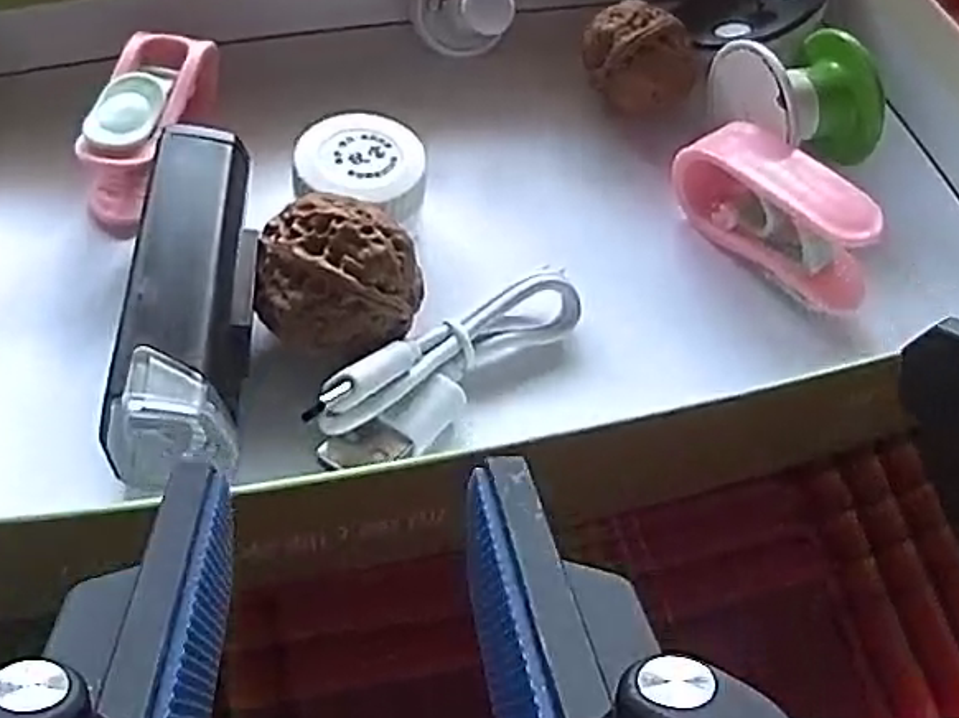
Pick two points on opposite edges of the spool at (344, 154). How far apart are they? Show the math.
Physical size: about 2.7 cm
Edge pixels: (299, 139), (424, 181)
Size in pixels = sqrt((424 - 299)^2 + (181 - 139)^2) = 132 px
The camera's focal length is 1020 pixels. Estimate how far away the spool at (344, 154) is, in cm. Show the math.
Depth = focal length * physical size / size in pixels = 1020 * 2.7 / 132 = 20.9 cm
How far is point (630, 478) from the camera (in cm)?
15.7
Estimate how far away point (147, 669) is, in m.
0.080
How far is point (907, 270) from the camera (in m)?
0.211
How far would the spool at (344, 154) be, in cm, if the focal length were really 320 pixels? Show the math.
Depth = focal length * physical size / size in pixels = 320 * 2.7 / 132 = 6.5 cm
